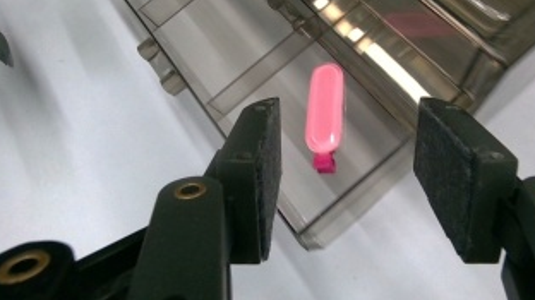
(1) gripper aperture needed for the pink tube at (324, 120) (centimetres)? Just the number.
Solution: 1.5
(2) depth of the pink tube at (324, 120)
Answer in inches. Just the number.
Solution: 6.3
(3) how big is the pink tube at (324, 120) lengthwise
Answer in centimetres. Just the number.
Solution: 5.0
